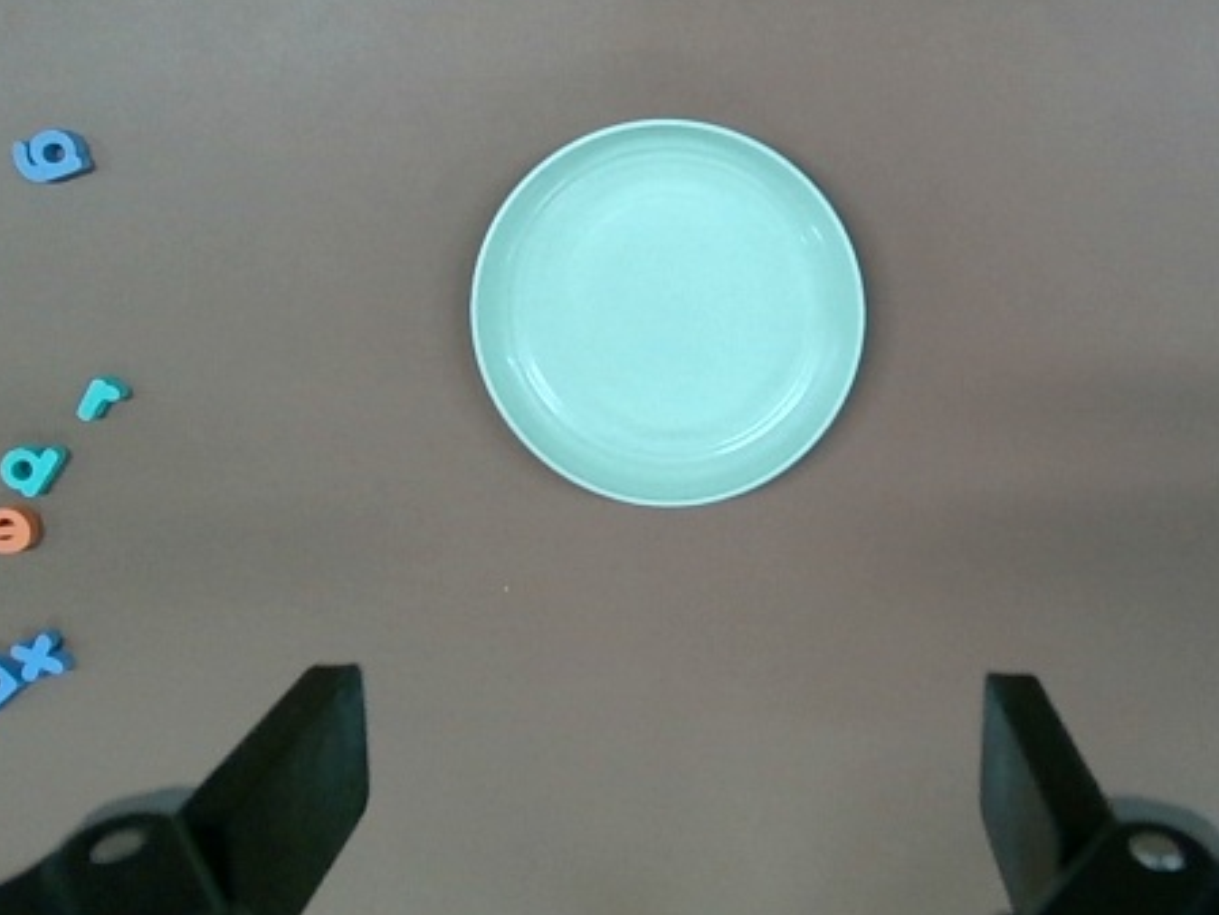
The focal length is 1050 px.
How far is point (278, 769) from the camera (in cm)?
12.2
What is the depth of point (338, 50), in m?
0.535
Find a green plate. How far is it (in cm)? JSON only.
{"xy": [666, 297], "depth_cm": 54.9}
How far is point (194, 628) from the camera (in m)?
0.586
